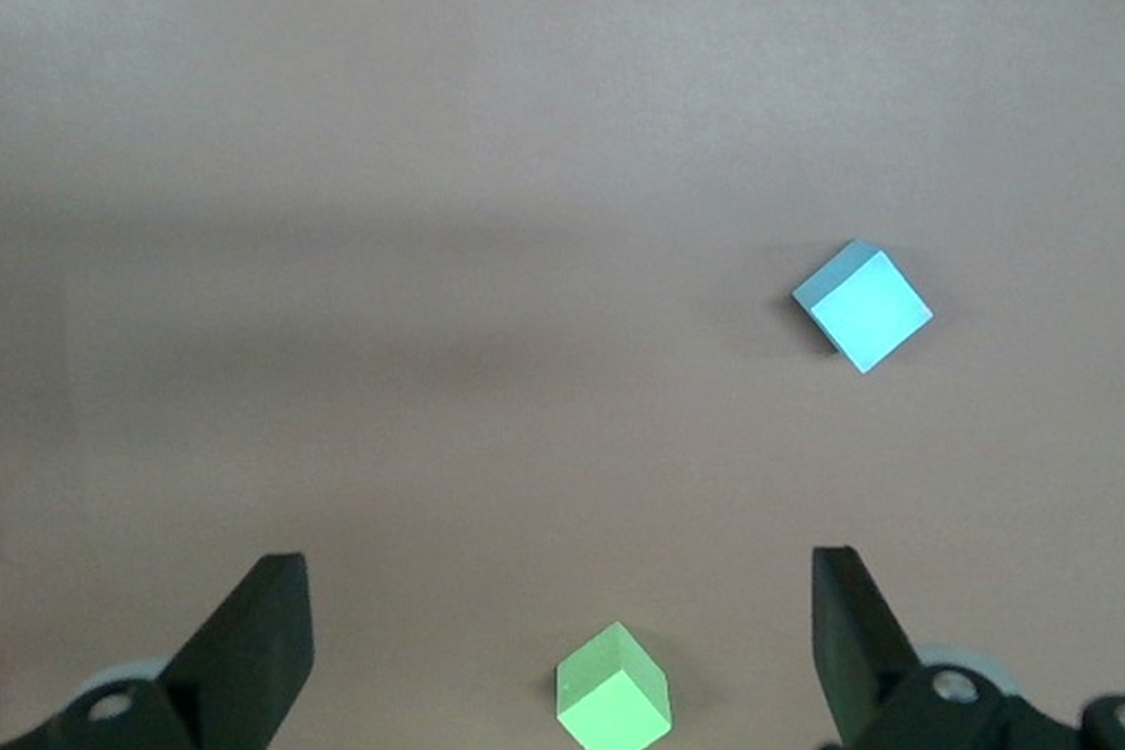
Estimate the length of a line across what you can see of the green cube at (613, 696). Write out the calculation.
Actual size: about 8.1 cm
Endpoints: (569, 731), (657, 664)
Apparent size = sqrt((657 - 569)^2 + (731 - 664)^2) = 111 px
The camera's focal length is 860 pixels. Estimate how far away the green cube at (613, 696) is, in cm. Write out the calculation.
Depth = focal length * actual size / apparent size = 860 * 8.1 / 111 = 62.8 cm
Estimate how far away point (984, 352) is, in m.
0.63
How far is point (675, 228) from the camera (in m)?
0.61
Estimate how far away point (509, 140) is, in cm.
59.8
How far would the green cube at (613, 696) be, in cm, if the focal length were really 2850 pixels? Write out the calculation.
Depth = focal length * actual size / apparent size = 2850 * 8.1 / 111 = 208.0 cm
